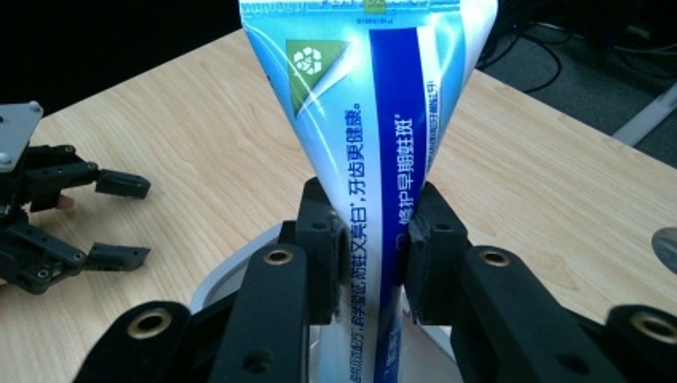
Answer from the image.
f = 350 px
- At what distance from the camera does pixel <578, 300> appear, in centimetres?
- 25.0 centimetres
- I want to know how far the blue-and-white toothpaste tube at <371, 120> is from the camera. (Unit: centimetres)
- 7.9 centimetres
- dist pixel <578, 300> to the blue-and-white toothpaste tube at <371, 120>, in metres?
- 0.257 metres
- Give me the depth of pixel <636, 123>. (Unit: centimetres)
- 117.3 centimetres
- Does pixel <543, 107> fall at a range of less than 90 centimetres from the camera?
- yes
